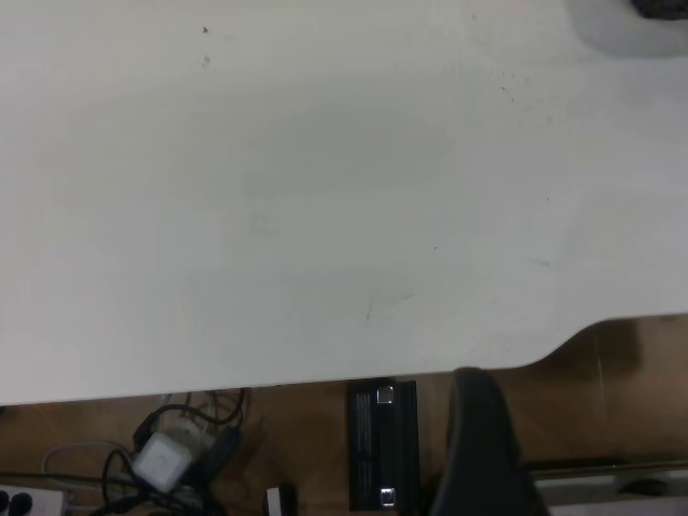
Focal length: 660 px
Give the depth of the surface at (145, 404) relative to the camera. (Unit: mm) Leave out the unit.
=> 1215
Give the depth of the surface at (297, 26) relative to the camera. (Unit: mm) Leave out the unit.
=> 439
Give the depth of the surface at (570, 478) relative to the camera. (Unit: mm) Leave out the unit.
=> 893
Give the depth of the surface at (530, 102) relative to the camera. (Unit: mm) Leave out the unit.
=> 427
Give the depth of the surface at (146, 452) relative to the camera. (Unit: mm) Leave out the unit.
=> 1095
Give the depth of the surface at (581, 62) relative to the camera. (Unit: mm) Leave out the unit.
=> 431
